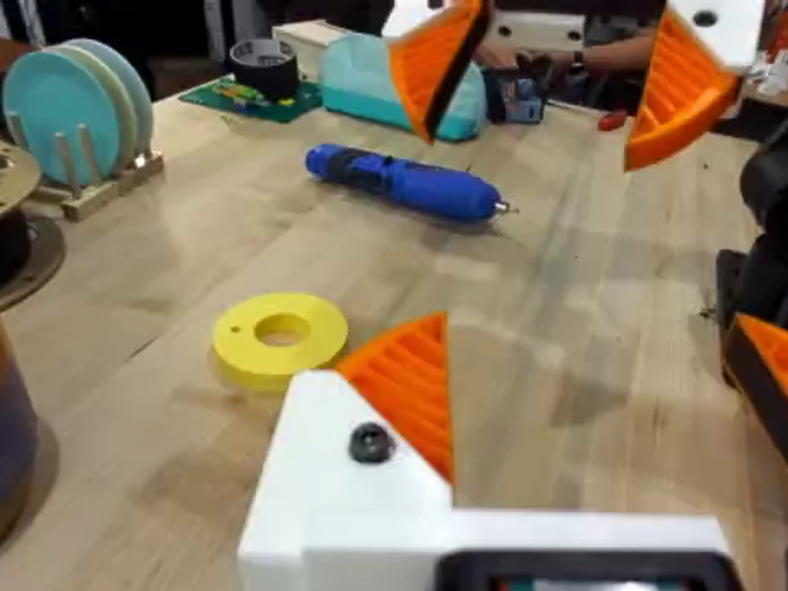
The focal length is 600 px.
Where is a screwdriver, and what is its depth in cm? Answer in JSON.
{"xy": [447, 194], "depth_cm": 57.0}
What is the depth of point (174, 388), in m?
0.38
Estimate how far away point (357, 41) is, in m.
0.79
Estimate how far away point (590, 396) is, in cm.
41.0
